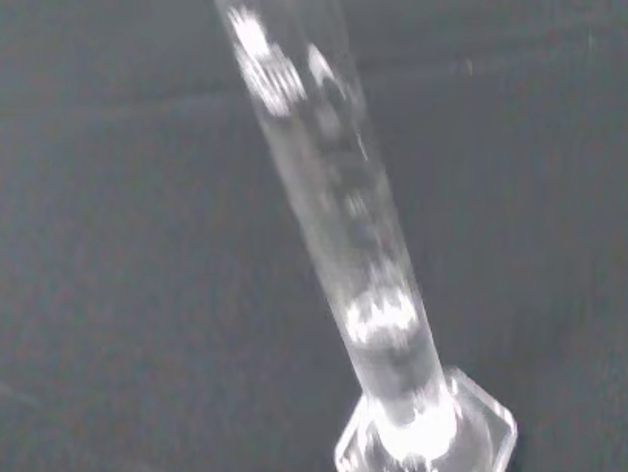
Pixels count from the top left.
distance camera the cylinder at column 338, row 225 approx. 24.0 centimeters
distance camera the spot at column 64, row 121 approx. 55.5 centimeters
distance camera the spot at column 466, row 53 approx. 49.8 centimeters
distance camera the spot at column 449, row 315 approx. 36.7 centimeters
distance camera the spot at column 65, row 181 approx. 50.9 centimeters
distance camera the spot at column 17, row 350 approx. 41.8 centimeters
